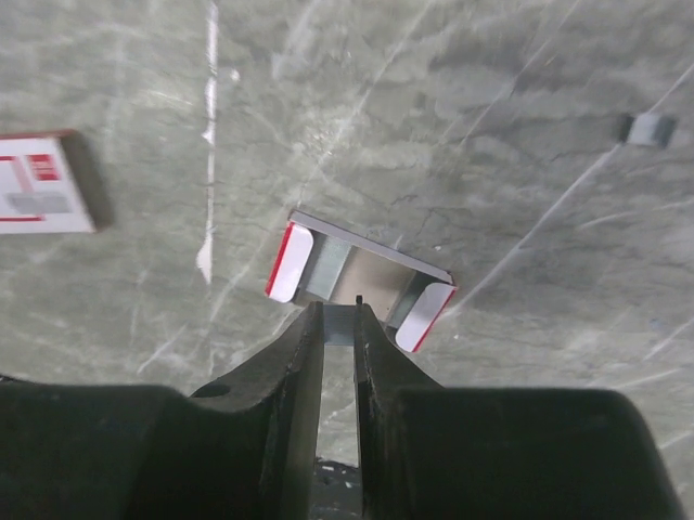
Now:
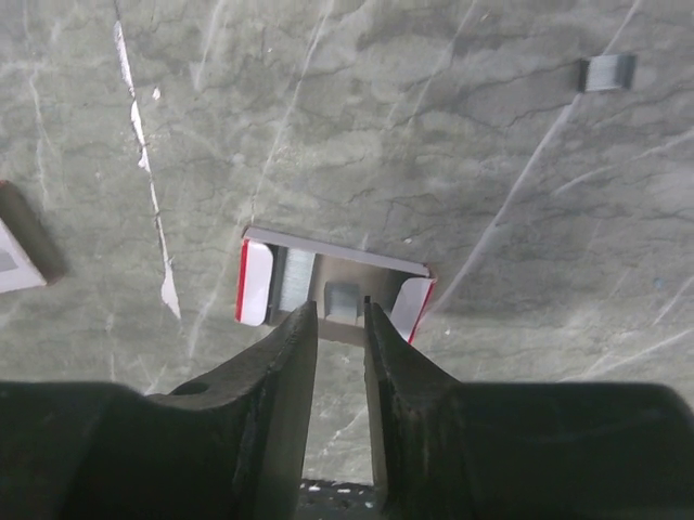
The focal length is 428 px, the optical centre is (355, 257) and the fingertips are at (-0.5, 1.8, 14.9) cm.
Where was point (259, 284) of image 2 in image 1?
[295, 265]
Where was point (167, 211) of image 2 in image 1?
[220, 183]
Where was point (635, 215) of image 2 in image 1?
[647, 259]
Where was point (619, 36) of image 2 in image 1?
[665, 100]
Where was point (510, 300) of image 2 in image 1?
[519, 317]
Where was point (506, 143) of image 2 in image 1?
[545, 176]
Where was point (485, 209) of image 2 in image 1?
[513, 231]
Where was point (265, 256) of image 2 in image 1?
[306, 240]
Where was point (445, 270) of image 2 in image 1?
[466, 280]
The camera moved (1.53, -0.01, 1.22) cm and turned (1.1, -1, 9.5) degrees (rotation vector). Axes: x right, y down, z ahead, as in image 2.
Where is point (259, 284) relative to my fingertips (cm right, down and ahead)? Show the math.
Same point in image 1: (295, 265)
Lens distortion: small
Without the rotation = (295, 265) rotated by (-1.1, 1, -9.5) degrees = (305, 282)
Shift in x = 305 - 259 = 46 px
Pixels from centre = 305 - 355 = -50 px
Depth = (focal length * move right - pixels from centre * move ahead) / shift = (428 * 1.53 - (-50) * 1.22) / 46 = (654.84 - (-61)) / 46 = 715.84 / 46 = 15.6 cm
Right of the camera = (x - centre x) * depth / focal length = (259 - 355) * 15.6 / 428 = -3.5 cm
Down from the camera = (y - centre y) * depth / focal length = (284 - 257) * 15.6 / 428 = 1.0 cm
Offset = (right, down, depth) - fingertips = (-3.5, 1.0, 15.6) - (-0.5, 1.8, 14.9) = (-3.0, -0.8, 0.7) cm
Between the fingers? maybe
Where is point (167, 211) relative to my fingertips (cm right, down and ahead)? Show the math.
Same point in image 1: (220, 183)
Lens distortion: small
Without the rotation = (220, 183) rotated by (-1.1, 1, -9.5) degrees = (219, 214)
Shift in x = 219 - 167 = 52 px
Pixels from centre = 219 - 355 = -136 px
Depth = (focal length * move right - pixels from centre * move ahead) / shift = (428 * 1.53 - (-136) * 1.22) / 52 = (654.84 - (-165.92)) / 52 = 820.76 / 52 = 15.8 cm
Right of the camera = (x - centre x) * depth / focal length = (167 - 355) * 15.8 / 428 = -6.9 cm
Down from the camera = (y - centre y) * depth / focal length = (211 - 257) * 15.8 / 428 = -1.7 cm
Offset = (right, down, depth) - fingertips = (-6.9, -1.7, 15.8) - (-0.5, 1.8, 14.9) = (-6.4, -3.5, 0.9) cm
Between the fingers? no
